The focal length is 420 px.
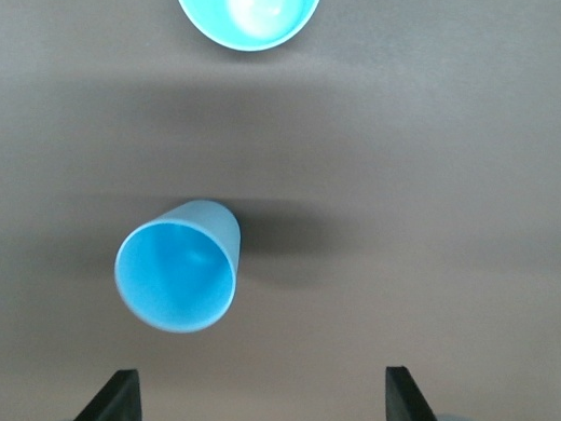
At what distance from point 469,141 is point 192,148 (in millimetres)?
207

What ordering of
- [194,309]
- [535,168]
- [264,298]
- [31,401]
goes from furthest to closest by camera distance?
[31,401] > [264,298] > [535,168] > [194,309]

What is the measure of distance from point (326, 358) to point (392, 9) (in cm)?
28.3

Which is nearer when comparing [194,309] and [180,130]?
[194,309]

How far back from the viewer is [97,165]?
33.1 cm

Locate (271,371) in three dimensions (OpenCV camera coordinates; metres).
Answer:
(-0.008, 0.146, 0.375)

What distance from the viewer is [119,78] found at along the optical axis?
31.0 cm

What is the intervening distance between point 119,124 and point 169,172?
0.051m

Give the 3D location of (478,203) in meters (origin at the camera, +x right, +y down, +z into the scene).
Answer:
(0.152, -0.005, 0.316)

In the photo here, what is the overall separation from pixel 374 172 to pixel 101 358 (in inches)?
11.70

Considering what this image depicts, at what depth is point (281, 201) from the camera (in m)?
0.328

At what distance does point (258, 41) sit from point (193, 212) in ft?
0.400

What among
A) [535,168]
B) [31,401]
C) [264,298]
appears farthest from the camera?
[31,401]

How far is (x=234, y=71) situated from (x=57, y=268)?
0.738ft

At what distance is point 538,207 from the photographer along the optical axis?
31.3 cm

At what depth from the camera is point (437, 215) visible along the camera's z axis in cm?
32.1

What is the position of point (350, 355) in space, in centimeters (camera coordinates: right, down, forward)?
(6.2, 12.8, 36.4)

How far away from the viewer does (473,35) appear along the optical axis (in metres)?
0.283

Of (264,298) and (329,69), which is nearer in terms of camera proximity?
(329,69)

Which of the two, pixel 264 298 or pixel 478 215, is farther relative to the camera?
pixel 264 298

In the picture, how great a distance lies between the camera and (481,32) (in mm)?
282

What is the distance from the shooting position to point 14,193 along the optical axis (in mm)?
343

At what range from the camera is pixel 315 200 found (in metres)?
0.325
